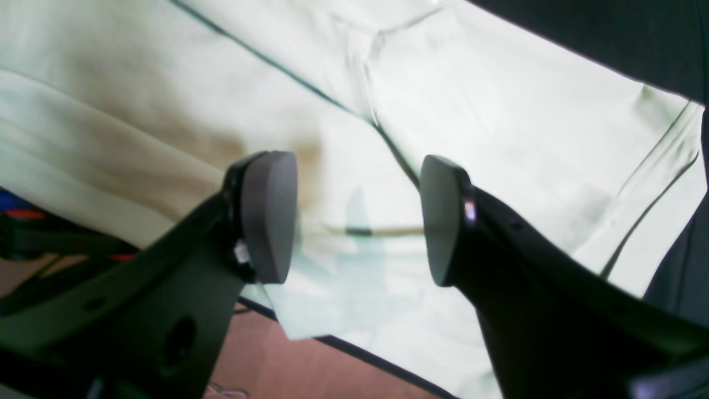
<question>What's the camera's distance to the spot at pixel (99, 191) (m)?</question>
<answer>Estimated at 0.195 metres.</answer>
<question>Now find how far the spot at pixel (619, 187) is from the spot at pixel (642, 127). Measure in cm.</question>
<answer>It's about 4.5 centimetres.</answer>
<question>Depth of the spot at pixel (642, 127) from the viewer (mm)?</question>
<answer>Approximately 216 millimetres.</answer>
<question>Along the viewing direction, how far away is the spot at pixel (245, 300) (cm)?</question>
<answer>21.7 centimetres or so.</answer>
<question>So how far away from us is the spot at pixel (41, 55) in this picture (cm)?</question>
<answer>18.4 centimetres.</answer>
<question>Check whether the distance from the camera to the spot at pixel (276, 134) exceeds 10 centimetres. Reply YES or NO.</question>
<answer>YES</answer>
